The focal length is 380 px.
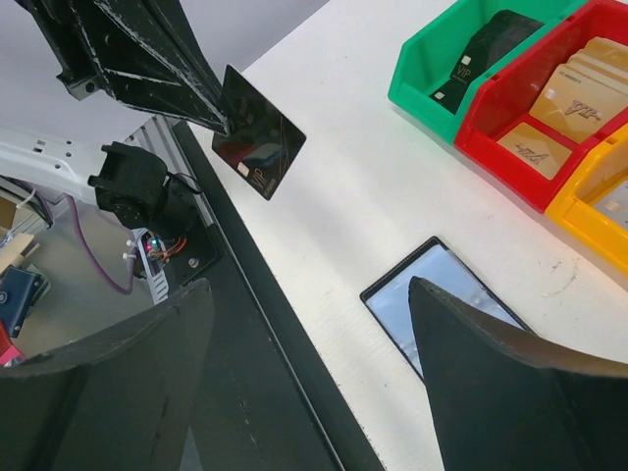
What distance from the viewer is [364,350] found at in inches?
15.25

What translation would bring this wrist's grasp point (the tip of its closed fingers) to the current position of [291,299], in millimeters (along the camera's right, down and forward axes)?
(-26, 52, 300)

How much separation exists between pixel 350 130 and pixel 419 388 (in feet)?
1.126

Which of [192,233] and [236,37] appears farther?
[236,37]

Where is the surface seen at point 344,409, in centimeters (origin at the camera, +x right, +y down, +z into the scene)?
(2.9, 16.5, 37.1)

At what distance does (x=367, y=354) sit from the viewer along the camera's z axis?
1.261 ft

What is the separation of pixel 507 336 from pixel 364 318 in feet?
1.049

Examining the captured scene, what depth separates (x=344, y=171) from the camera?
0.501m

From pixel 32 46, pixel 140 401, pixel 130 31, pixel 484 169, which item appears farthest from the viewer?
pixel 32 46

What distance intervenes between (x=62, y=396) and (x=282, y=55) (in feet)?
2.349

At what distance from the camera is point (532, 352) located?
0.254ft

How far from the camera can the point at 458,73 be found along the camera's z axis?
48.4 centimetres

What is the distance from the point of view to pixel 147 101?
23.5cm

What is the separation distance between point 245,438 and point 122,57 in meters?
0.358

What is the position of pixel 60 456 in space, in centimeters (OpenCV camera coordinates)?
(-4.2, 3.6, 6.3)

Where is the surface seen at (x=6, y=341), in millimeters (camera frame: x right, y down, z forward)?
(-484, 160, 595)

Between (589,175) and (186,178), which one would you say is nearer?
(589,175)

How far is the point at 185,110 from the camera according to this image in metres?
0.231

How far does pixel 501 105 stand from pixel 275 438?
413mm

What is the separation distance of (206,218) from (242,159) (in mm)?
345

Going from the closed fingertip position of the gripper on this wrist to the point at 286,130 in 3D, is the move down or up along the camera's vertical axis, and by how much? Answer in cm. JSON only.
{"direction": "up", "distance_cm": 7.6}

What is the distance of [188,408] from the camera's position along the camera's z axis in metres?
0.119

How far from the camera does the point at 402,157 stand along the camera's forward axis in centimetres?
47.3

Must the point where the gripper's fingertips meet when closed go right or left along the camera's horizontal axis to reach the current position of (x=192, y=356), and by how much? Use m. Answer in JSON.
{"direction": "left", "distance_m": 0.037}

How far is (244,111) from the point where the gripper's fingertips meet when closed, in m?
0.117

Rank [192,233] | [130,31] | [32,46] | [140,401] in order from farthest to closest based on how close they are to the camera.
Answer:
[32,46] > [192,233] > [130,31] > [140,401]
